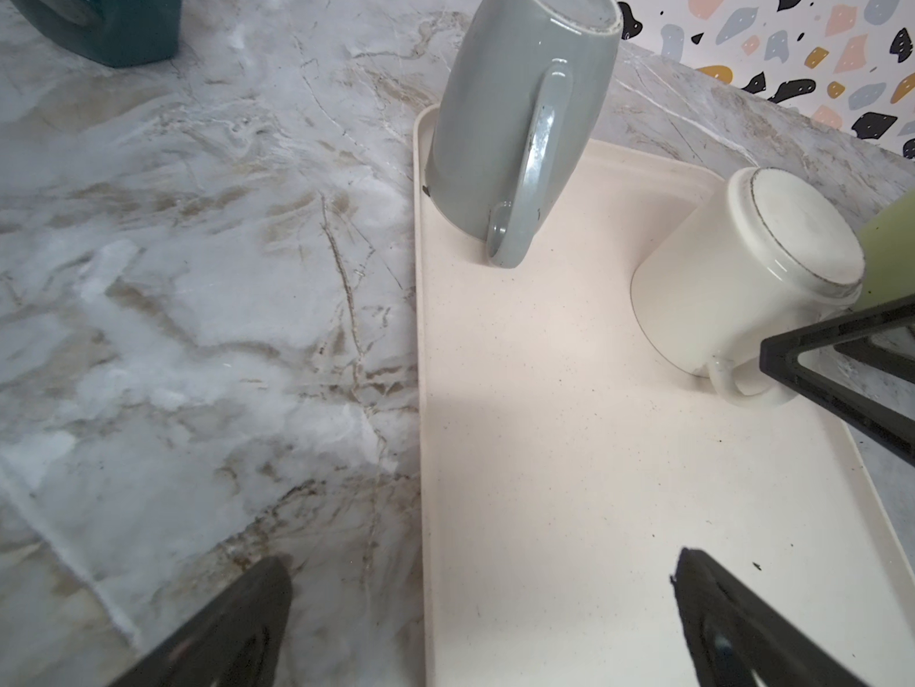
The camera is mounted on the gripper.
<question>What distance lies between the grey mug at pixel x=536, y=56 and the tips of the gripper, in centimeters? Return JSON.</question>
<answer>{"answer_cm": 17.2}</answer>
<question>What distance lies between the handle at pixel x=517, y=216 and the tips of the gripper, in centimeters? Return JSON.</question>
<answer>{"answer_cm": 13.6}</answer>
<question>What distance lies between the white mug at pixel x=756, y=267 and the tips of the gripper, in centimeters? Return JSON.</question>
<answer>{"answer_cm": 17.6}</answer>
